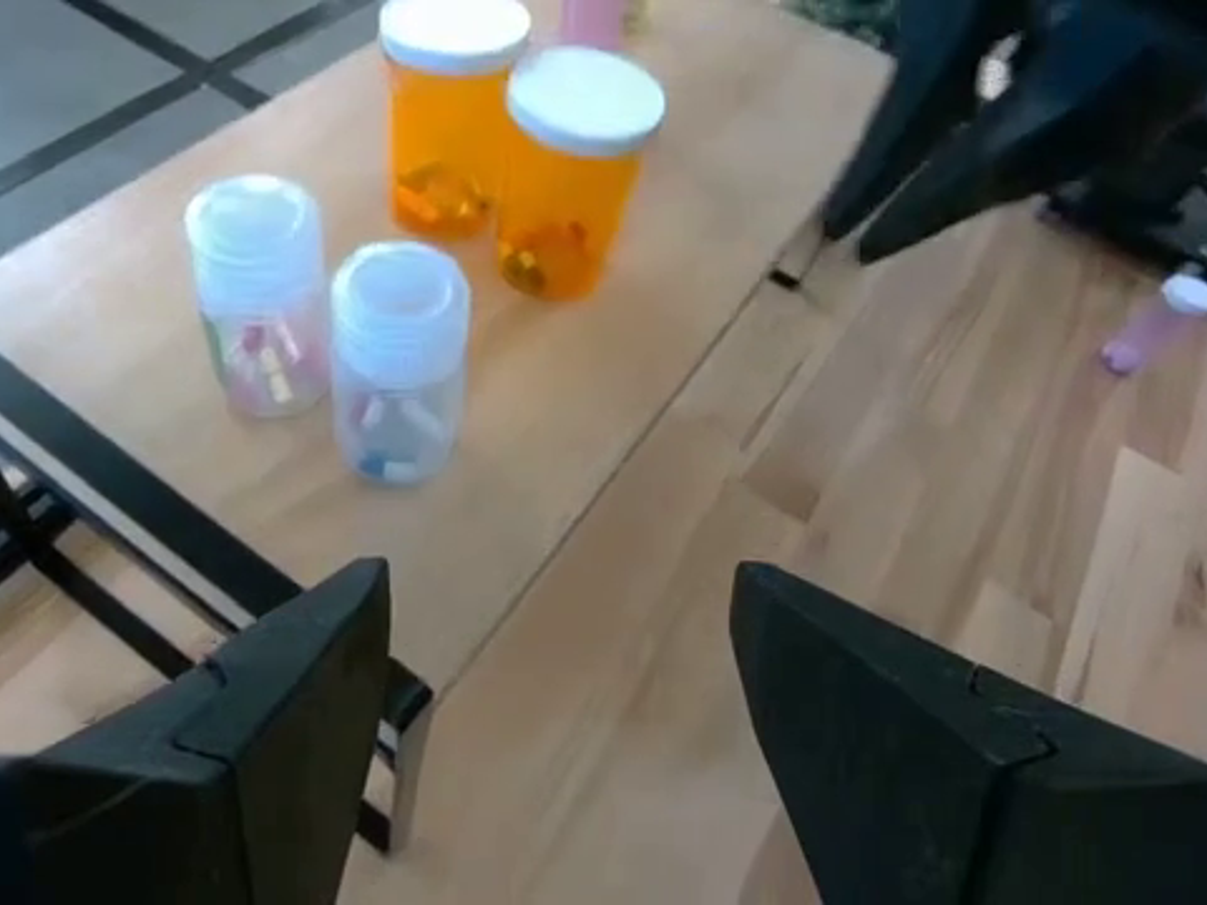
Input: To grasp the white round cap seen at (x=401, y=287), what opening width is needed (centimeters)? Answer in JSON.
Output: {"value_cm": 3.2}
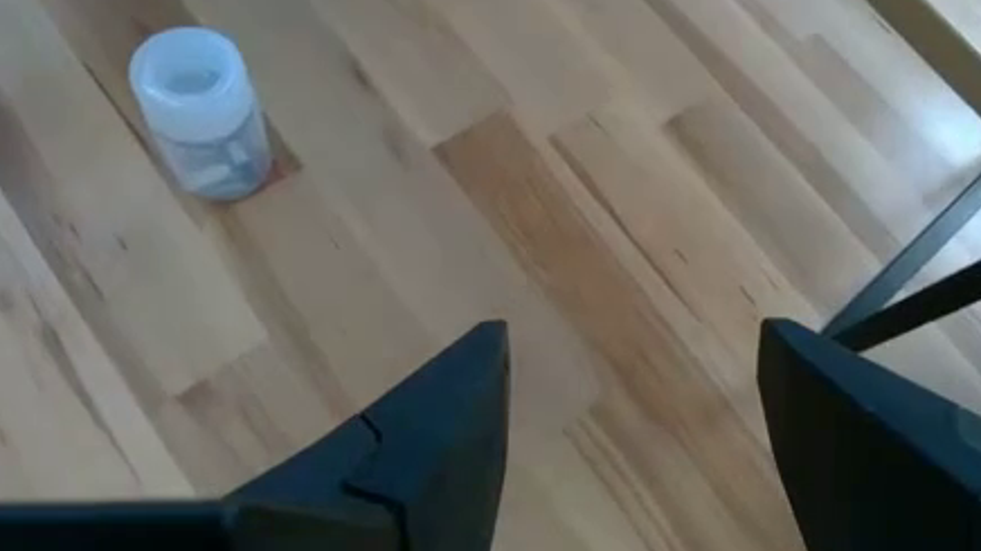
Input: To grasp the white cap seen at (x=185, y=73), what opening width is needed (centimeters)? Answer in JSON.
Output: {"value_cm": 3.1}
